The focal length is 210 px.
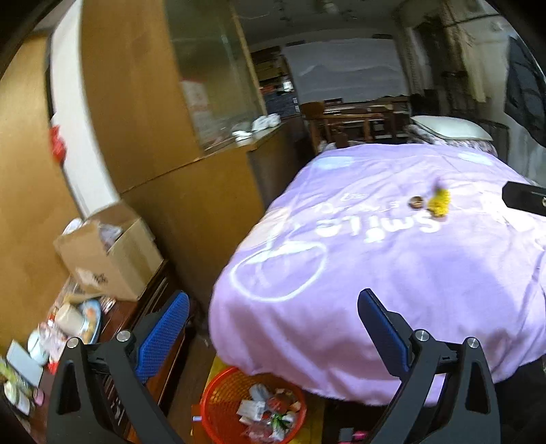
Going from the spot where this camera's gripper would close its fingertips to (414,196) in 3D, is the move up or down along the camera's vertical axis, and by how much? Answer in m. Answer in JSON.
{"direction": "up", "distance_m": 0.115}

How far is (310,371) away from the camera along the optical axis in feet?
0.82

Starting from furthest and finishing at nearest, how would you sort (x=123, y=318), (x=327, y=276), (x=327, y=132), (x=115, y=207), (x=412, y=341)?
(x=327, y=132), (x=115, y=207), (x=123, y=318), (x=327, y=276), (x=412, y=341)

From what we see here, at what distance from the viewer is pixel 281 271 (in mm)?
322

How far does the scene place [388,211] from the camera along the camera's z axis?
0.38 metres

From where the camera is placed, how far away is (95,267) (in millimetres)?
453

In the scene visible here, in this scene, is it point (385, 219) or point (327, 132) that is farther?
point (327, 132)

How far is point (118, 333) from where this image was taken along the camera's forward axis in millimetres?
62

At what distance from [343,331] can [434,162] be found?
62.7cm

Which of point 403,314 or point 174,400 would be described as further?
point 174,400

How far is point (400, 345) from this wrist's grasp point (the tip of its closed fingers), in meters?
0.09

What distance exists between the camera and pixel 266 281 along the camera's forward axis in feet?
1.03

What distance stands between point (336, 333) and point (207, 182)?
19.26 inches

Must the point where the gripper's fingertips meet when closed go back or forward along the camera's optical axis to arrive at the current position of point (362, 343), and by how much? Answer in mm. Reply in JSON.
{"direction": "forward", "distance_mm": 78}

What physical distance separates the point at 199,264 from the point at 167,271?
0.12m

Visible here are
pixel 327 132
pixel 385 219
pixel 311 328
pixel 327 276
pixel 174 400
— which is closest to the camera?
pixel 311 328

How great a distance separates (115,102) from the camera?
1.379ft

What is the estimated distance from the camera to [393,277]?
9.89 inches

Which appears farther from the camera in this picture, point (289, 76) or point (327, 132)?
point (289, 76)

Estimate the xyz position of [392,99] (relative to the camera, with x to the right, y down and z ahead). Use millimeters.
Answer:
(1924, -2152, 2508)

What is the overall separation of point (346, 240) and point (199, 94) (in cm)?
63.2

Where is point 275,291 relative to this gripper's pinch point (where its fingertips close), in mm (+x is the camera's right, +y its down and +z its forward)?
(3, 50, 166)

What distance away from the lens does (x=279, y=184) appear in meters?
0.71

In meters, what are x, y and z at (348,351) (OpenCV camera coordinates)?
(0.092, 0.148, 0.220)

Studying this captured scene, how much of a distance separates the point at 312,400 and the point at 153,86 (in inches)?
36.52

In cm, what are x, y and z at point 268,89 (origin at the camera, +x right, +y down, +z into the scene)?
(-9.6, -242.3, 298.7)

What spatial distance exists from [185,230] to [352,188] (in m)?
0.52
